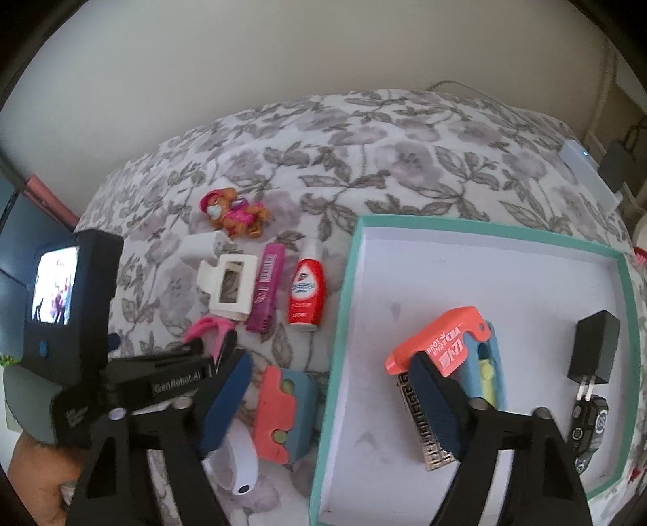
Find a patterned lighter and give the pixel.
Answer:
(425, 429)

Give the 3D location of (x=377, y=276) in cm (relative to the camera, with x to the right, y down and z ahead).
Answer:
(3.8, -0.6, 19.3)

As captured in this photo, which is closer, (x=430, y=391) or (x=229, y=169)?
(x=430, y=391)

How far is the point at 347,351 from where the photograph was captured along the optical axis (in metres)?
0.175

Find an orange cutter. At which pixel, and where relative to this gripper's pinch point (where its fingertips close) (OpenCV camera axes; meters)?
(437, 342), offset (0.064, -0.002, 0.006)

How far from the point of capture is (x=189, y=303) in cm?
22.7

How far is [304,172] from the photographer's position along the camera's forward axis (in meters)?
0.262

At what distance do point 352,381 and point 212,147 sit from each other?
41.8 cm

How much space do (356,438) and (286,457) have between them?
0.050m

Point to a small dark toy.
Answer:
(586, 421)

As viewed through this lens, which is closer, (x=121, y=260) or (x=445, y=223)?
(x=445, y=223)

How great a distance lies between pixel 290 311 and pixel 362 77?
0.421 metres

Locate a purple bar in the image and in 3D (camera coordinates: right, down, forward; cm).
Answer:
(267, 289), at (-5.0, 0.4, 20.1)

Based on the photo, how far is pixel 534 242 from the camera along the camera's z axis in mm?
157

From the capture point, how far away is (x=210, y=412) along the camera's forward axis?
0.068 meters

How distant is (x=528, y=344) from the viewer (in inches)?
5.61

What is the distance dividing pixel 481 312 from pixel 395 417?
0.328 feet

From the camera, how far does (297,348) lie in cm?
18.7

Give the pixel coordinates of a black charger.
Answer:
(593, 348)

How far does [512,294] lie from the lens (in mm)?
160

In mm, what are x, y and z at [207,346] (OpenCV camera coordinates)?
(-105, 53, 194)

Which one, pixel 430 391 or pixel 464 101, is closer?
pixel 430 391
